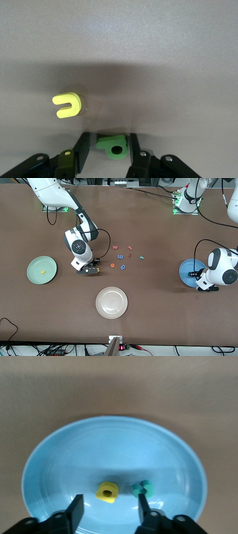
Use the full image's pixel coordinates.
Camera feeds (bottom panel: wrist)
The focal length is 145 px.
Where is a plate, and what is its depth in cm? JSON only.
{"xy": [111, 445], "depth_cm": 15.4}
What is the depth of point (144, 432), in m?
0.143
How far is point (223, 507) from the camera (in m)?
0.195
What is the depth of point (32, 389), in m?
0.134
